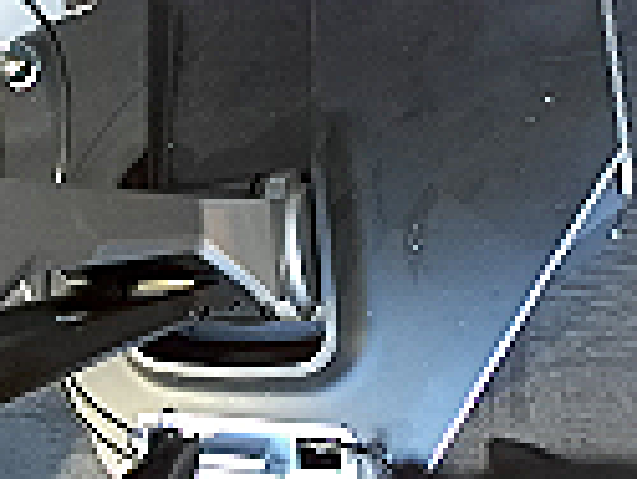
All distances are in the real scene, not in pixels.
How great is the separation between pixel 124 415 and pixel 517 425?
53.2 centimetres

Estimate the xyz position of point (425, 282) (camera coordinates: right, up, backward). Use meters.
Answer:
(0.089, -0.037, -0.388)

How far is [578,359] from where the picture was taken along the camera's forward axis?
0.641 m

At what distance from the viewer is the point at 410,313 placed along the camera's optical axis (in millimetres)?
388

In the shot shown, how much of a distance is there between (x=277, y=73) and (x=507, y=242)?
0.278 meters

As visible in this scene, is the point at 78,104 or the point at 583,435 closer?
the point at 78,104

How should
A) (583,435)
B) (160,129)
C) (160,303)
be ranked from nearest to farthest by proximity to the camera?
(160,303), (160,129), (583,435)

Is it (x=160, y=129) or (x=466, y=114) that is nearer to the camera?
(x=466, y=114)

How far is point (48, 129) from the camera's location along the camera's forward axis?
50.0 cm

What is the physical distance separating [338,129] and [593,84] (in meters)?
0.199

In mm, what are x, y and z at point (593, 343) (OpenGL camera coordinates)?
(365, -140, -637)

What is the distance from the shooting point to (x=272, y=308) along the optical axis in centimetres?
34.2

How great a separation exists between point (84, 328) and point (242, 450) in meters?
0.288

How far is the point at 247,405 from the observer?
41.4 centimetres

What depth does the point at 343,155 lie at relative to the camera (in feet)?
1.350

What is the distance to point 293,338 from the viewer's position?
445 millimetres

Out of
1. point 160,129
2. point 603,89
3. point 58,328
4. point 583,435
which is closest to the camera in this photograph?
point 58,328

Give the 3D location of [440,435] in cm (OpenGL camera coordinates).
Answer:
(9.9, -16.1, -37.7)

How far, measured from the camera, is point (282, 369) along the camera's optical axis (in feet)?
1.262

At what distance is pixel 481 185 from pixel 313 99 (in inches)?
7.21

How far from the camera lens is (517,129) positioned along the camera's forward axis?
0.380 m

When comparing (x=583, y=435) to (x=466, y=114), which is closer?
(x=466, y=114)

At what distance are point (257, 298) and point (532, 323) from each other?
0.482 metres
